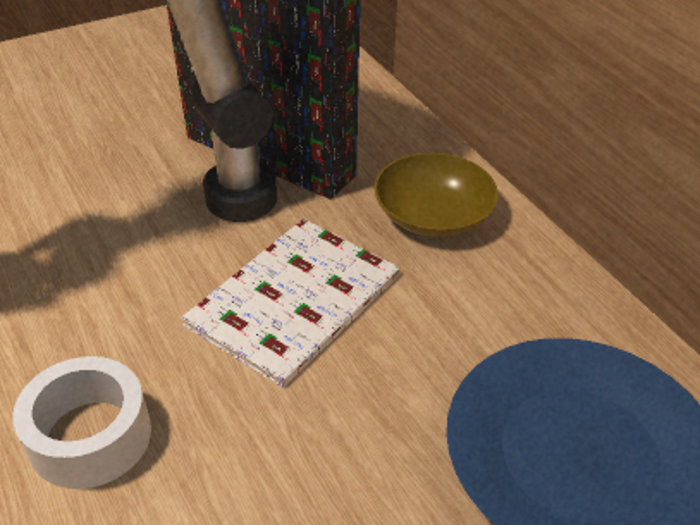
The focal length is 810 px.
Input: What distance is the book at pixel (291, 300) from the camera at, in centimeters?
Output: 83.2 centimetres
Input: Compute the depth of the bowl at pixel (435, 193) in camera coordinates. Measure in centimeters.
Output: 97.6 centimetres
Input: Depth to the plate at pixel (587, 455), please. Measure in centimeters.
Output: 70.7 centimetres
Input: Which is at less depth: the spot at pixel (394, 171) or the spot at pixel (673, 379)?
Output: the spot at pixel (673, 379)
